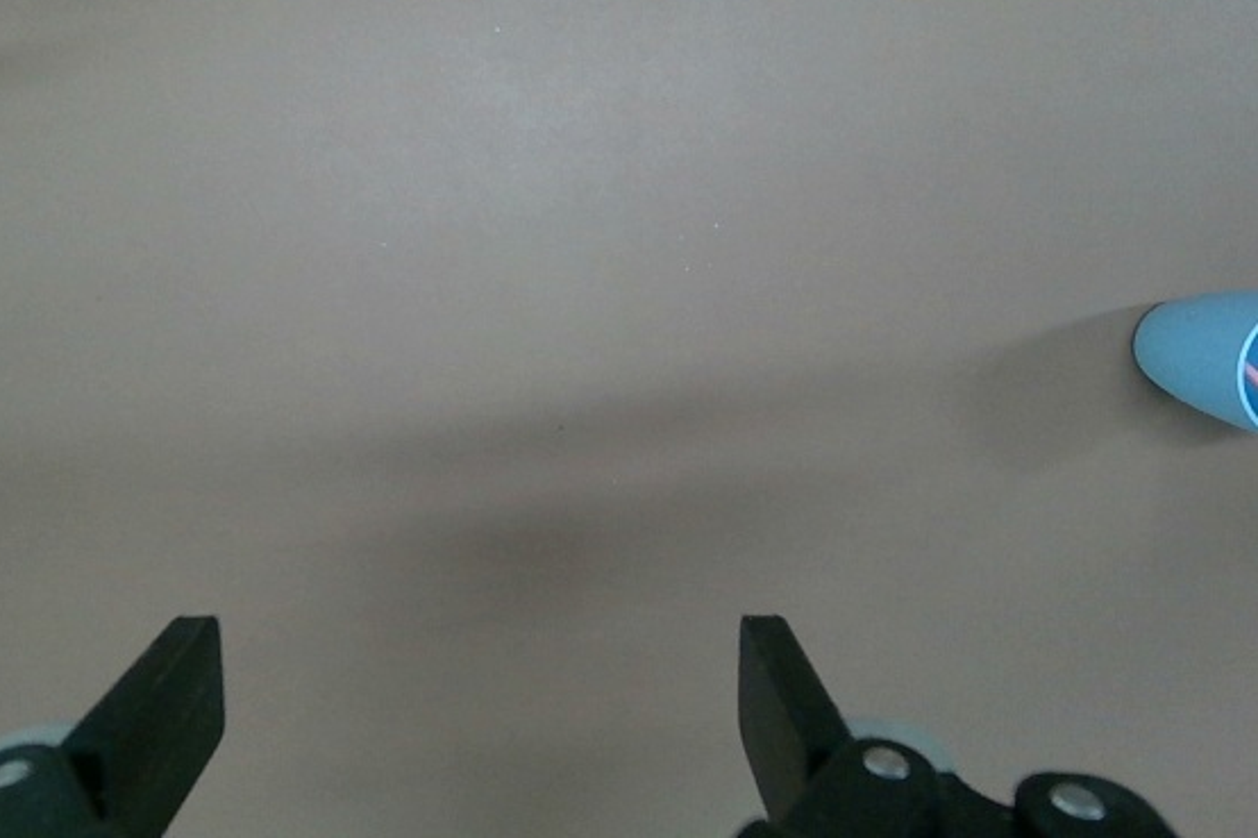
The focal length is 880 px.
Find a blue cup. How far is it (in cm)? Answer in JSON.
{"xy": [1195, 350], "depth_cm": 46.6}
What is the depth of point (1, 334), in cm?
55.9
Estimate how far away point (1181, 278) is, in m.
0.522
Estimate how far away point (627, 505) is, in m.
0.553
